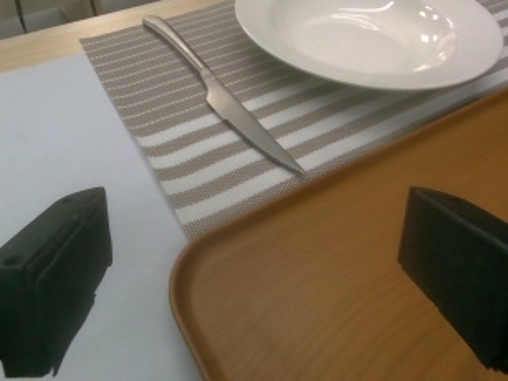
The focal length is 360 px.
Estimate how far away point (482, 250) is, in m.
0.071
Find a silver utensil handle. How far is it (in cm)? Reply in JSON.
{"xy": [158, 25], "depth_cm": 33.5}
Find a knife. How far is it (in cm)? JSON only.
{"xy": [224, 103], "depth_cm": 26.9}
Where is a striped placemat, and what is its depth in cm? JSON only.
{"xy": [330, 120], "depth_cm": 26.3}
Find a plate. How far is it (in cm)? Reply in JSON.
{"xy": [391, 37], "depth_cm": 32.4}
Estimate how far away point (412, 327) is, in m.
0.169
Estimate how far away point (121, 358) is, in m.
0.164
